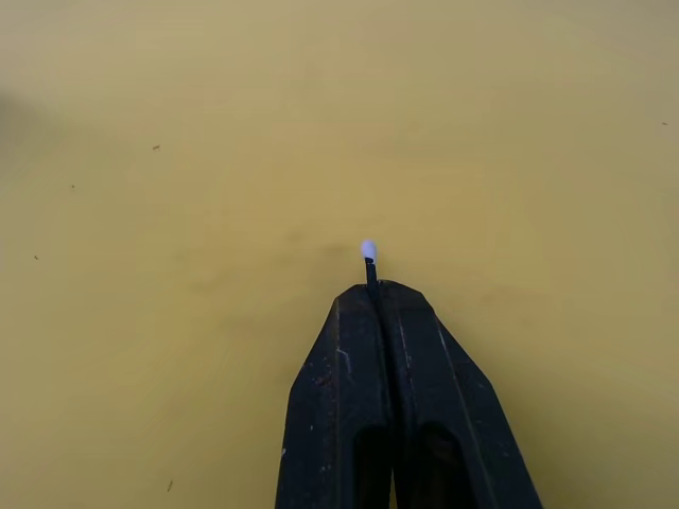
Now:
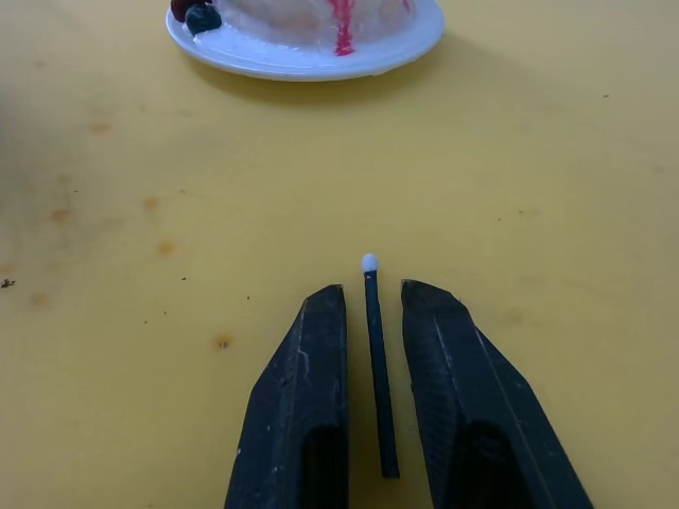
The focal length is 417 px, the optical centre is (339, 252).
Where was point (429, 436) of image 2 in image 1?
on the gripper
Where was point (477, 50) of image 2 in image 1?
[17, 116]
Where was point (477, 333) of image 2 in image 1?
on the gripper
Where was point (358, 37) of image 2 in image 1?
out of view
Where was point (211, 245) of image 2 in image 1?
out of view
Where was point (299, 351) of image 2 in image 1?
on the gripper
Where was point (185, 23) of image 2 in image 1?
out of view
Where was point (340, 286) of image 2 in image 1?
on the gripper
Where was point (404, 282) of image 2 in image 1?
on the gripper
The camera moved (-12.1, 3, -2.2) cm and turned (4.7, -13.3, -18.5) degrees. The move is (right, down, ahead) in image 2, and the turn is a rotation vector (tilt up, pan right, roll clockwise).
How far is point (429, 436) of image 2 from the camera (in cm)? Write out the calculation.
Same point in image 1: it moves with the camera, so can't triangulate
Depth ≈ 7.4 cm
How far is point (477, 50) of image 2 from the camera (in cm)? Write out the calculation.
Same point in image 1: (17, 116)
Lens distortion: small
Without the rotation = (17, 116) rotated by (-4.7, 13.3, 18.5) degrees = (198, 100)
Disparity in x = 198 - 477 = -279 px
Pixels from centre = 198 - 339 = -141 px
Depth = (focal length × move right - pixels from centre × move ahead) / disparity = (417 × (-12.1) - (-141) × (-2.2)) / (-279) = (-5045.7 - 310.2) / (-279) = -5355.9 / (-279) = 19.2 cm
